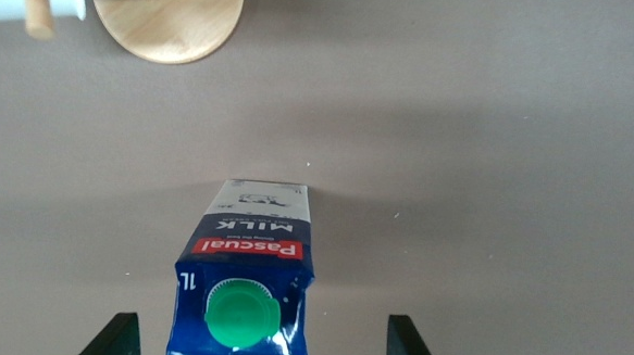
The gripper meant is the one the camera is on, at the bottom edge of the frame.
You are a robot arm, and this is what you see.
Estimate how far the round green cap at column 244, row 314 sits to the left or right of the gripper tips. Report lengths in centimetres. About 1.1 centimetres to the left, I think.
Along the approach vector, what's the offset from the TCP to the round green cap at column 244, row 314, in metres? 0.033 metres along the approach axis.
